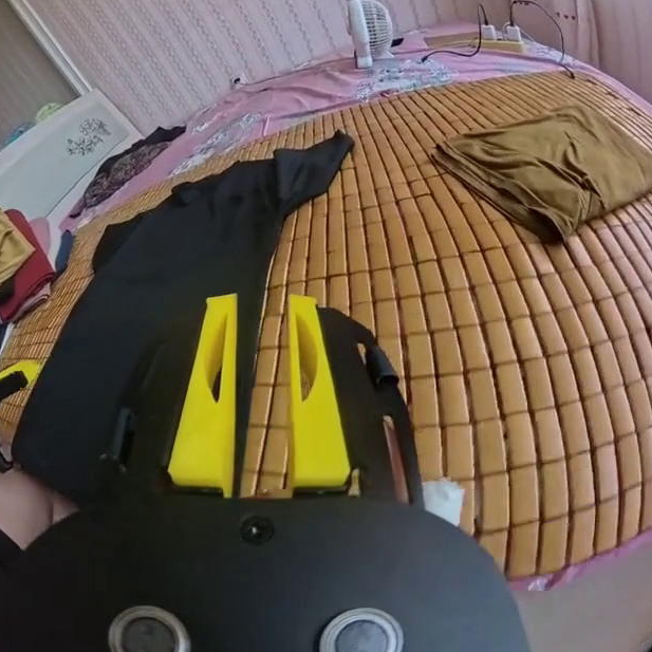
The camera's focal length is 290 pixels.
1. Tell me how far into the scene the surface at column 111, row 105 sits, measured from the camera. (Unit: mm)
1322
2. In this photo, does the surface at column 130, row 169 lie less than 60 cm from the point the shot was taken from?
No.
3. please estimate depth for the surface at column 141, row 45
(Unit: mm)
1065
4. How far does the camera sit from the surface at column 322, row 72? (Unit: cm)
95.1
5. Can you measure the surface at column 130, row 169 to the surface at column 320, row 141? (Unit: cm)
102.6
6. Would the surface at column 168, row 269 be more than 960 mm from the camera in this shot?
No.
